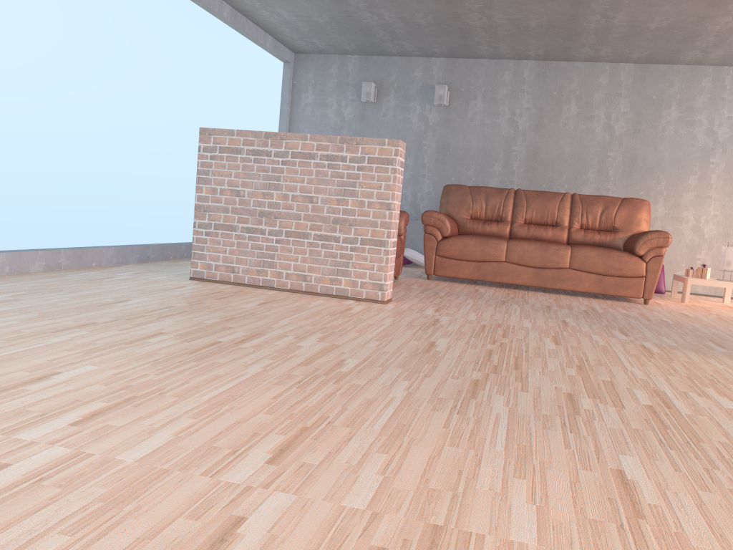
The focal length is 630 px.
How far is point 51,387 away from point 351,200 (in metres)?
2.57

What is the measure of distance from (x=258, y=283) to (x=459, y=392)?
7.97 feet

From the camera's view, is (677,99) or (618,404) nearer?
(618,404)

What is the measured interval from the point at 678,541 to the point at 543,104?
21.9ft

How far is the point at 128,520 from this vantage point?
1127mm

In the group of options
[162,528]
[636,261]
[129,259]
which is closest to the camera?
[162,528]

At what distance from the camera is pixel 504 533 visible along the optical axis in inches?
47.4

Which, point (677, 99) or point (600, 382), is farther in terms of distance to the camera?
point (677, 99)

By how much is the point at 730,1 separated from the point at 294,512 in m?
5.44

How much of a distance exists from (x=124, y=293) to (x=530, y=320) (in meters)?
2.44

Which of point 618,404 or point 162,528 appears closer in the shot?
point 162,528

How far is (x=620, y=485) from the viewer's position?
1485 mm

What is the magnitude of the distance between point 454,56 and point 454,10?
1663mm

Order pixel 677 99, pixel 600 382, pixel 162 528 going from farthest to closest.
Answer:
pixel 677 99
pixel 600 382
pixel 162 528

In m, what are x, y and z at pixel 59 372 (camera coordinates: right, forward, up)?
(-0.96, 1.98, -0.30)

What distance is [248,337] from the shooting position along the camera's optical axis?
2.73 m

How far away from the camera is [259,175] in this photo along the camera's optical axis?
428cm

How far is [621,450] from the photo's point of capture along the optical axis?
68.3 inches

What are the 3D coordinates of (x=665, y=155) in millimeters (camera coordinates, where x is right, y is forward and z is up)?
(3289, 6986, 1312)

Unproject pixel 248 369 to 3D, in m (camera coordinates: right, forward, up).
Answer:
(-0.41, 2.22, -0.33)

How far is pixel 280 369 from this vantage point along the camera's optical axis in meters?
2.26

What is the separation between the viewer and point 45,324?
264cm

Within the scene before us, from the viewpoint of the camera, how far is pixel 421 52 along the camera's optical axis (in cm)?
735
